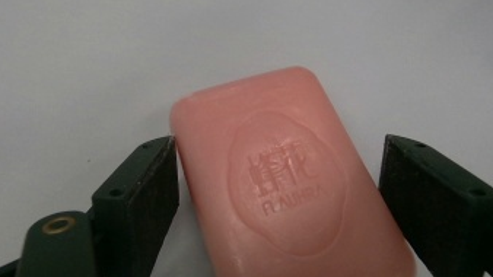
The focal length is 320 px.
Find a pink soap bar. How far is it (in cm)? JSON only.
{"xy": [309, 254], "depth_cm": 8.1}
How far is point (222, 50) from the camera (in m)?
0.144
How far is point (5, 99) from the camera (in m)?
0.130
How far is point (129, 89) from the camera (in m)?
0.134
